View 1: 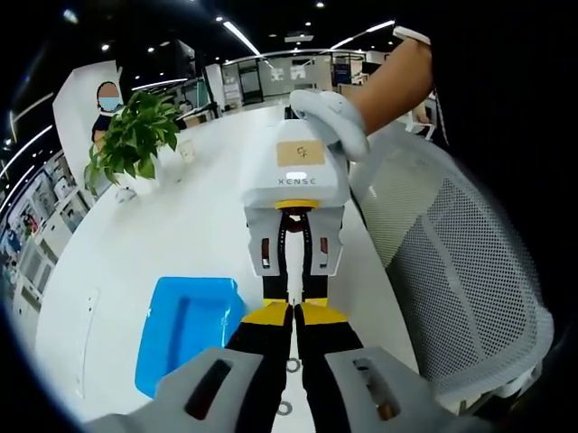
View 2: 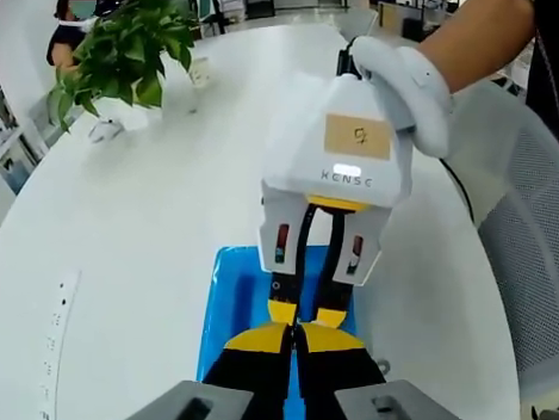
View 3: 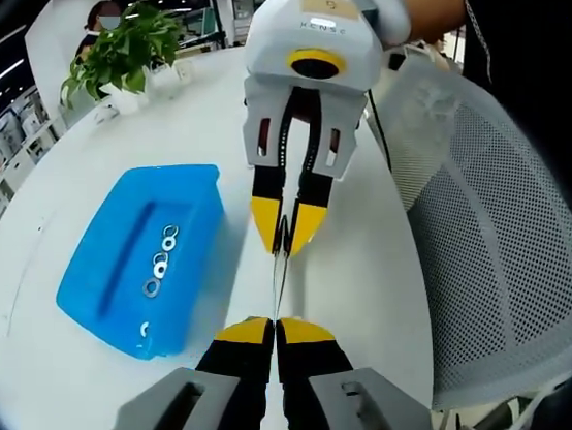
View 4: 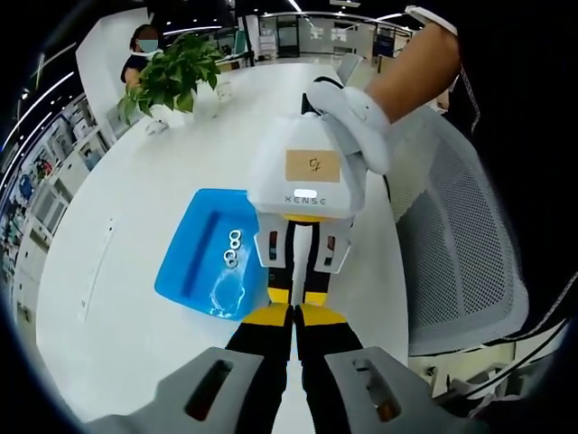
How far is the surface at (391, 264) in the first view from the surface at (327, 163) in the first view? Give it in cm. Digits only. 31.0
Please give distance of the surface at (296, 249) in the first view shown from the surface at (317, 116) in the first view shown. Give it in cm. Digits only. 21.9
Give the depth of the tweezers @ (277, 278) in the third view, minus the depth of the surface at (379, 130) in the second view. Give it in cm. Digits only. 8.8
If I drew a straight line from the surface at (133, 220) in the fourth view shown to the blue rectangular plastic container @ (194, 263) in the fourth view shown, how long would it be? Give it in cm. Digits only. 22.1
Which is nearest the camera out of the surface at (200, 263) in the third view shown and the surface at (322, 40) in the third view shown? surface at (322, 40) in the third view shown
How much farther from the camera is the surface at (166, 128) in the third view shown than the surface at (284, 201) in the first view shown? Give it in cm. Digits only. 26.1
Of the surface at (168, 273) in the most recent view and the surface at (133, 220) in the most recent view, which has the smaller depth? surface at (168, 273) in the most recent view
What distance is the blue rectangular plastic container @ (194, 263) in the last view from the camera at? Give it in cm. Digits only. 24.8
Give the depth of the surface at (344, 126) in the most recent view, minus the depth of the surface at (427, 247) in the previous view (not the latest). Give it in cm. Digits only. -14.4
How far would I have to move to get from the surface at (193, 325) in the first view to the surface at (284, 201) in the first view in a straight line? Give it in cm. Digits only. 22.6
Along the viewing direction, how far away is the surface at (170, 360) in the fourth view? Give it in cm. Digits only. 16.2
